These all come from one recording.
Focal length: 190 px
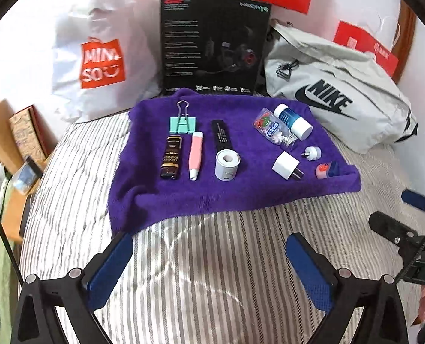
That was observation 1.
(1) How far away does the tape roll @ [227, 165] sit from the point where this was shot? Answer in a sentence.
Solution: From where the picture was taken, the tape roll @ [227, 165] is about 22 centimetres away.
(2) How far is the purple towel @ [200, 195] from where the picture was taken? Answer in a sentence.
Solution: The camera depth at the purple towel @ [200, 195] is 19 centimetres.
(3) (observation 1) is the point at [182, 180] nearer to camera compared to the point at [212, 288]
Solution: no
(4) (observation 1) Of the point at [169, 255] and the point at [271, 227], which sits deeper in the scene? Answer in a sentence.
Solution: Ranking the point at [169, 255] and the point at [271, 227] by depth, the farther comes out as the point at [271, 227].
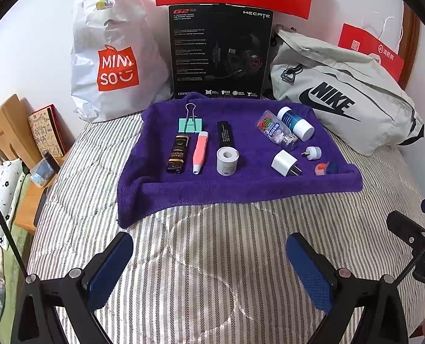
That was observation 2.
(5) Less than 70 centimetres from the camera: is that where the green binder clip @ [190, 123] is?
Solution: yes
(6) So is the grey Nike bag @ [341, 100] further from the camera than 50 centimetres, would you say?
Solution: no
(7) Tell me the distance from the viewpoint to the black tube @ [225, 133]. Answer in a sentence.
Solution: The black tube @ [225, 133] is at a depth of 31 centimetres.
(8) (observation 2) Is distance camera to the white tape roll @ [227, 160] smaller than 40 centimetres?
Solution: yes
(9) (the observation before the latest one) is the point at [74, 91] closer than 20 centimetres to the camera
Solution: no
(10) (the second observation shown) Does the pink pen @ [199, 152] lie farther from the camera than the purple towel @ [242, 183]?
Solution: yes
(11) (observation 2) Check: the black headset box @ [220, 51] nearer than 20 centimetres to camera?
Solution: no
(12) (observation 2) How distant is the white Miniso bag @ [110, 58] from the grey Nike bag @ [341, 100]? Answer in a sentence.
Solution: The direct distance between the grey Nike bag @ [341, 100] and the white Miniso bag @ [110, 58] works out to 45 centimetres.
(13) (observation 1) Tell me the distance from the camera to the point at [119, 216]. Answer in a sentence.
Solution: The estimated depth of the point at [119, 216] from the camera is 17 centimetres.
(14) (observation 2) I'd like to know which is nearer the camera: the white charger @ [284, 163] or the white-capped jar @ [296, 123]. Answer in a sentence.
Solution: Of the white charger @ [284, 163] and the white-capped jar @ [296, 123], the shallower in depth is the white charger.
